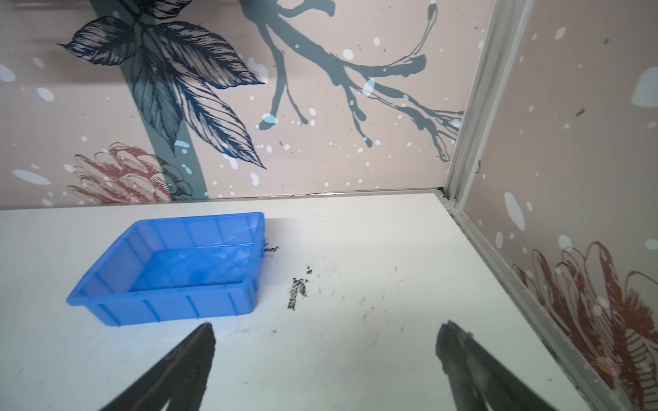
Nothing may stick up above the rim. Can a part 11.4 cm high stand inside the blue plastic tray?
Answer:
no
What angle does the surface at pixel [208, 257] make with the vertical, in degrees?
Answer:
87°
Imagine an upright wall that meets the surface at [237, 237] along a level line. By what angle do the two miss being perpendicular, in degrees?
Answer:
85°
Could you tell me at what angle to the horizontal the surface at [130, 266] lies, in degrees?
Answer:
87°
